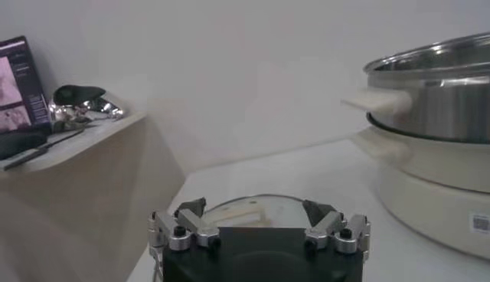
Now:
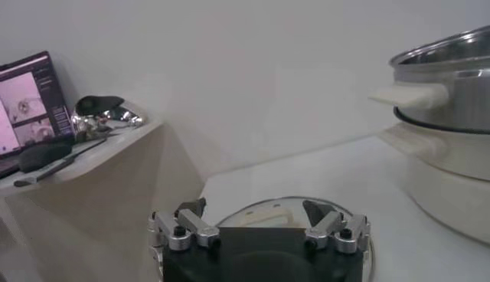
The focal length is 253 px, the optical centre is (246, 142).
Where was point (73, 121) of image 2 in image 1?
[51, 110]
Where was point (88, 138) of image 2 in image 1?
[66, 128]
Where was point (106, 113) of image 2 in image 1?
[86, 103]
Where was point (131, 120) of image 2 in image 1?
[111, 112]
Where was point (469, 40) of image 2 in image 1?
[438, 51]
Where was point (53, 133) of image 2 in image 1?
[29, 122]
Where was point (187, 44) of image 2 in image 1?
[172, 37]
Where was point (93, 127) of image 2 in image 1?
[71, 117]
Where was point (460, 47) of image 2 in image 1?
[429, 57]
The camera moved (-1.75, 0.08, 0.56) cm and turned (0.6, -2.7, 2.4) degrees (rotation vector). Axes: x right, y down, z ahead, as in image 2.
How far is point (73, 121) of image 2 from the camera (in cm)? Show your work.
In image 1: (51, 110)
Lens distortion: small
Corrected for the turn = (51, 110) rotated by (-0.6, 2.7, -2.4) degrees = (68, 121)
Disparity in x = 68 - 73 = -5 px, too small to triangulate
Depth by eye ≈ 66.5 cm
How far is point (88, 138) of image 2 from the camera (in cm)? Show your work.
In image 1: (66, 128)
Lens distortion: small
Corrected for the turn = (66, 128) rotated by (-0.6, 2.7, -2.4) degrees = (83, 138)
Disparity in x = 83 - 88 = -5 px, too small to triangulate
Depth by eye ≈ 66.6 cm
